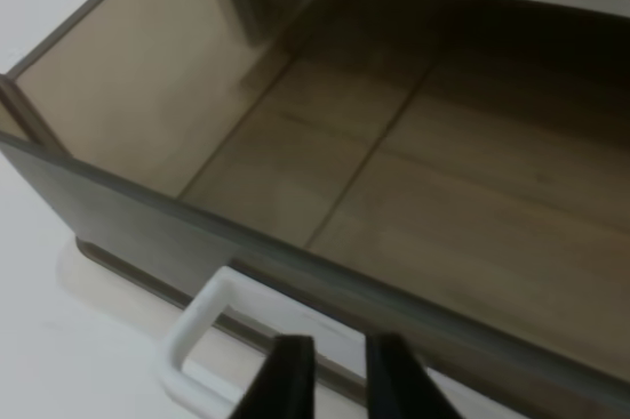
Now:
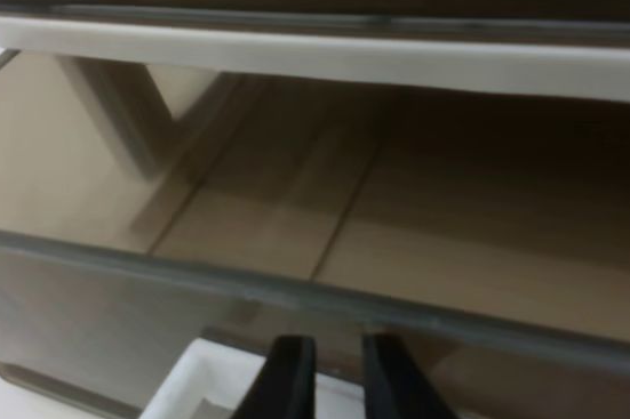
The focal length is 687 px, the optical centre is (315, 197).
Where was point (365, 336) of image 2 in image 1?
on the gripper
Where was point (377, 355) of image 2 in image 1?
on the gripper
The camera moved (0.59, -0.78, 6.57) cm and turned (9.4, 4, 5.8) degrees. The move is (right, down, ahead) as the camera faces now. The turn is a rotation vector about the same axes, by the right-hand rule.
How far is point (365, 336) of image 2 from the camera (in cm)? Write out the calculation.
In image 1: it moves with the camera, so can't triangulate
Depth by eye ≈ 11.6 cm
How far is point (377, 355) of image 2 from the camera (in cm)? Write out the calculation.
In image 1: it moves with the camera, so can't triangulate
Depth by eye ≈ 10.6 cm
